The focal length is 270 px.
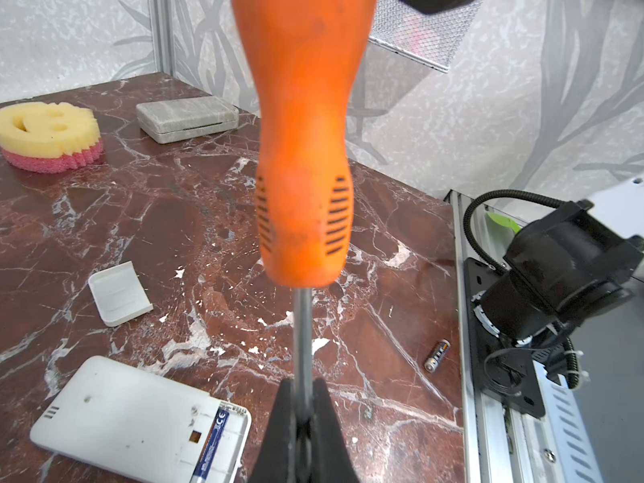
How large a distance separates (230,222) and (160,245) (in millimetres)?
86

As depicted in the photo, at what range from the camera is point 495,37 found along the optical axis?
0.455 metres

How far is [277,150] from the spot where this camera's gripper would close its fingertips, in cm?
7.8

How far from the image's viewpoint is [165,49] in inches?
24.06

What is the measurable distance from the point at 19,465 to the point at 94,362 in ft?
0.198

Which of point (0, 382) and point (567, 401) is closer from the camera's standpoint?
point (0, 382)

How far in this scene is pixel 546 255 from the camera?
0.269 metres

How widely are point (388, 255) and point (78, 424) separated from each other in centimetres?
35.2

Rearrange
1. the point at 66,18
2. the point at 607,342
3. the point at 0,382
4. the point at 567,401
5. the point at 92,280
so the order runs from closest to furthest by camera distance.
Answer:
the point at 0,382, the point at 92,280, the point at 567,401, the point at 607,342, the point at 66,18

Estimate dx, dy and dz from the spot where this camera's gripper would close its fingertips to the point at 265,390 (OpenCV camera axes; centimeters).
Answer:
(-4.2, 6.7, 13.4)

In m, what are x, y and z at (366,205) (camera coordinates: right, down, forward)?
(0.075, -0.058, 0.470)

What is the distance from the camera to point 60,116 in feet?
1.085

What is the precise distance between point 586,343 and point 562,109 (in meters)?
0.352

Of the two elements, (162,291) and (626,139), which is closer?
(162,291)

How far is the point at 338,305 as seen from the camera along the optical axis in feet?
1.018

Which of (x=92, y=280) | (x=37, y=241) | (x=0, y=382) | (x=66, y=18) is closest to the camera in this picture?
(x=0, y=382)

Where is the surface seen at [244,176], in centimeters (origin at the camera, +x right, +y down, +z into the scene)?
(-12.6, -9.8, 42.7)

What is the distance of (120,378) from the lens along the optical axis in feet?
0.619

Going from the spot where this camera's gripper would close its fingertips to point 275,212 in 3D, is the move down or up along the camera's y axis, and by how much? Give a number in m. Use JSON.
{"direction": "up", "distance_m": 0.056}

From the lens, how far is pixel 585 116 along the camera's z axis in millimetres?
474

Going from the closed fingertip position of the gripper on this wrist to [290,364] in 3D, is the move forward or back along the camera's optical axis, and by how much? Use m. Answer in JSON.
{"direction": "forward", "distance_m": 0.155}

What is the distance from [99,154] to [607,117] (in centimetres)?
78.6

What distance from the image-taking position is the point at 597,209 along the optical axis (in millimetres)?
260

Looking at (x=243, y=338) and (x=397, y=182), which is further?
(x=397, y=182)

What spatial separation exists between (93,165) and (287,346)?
0.342m

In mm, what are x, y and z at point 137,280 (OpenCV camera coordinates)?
(-180, 36, 255)

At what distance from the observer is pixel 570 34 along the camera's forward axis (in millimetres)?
428
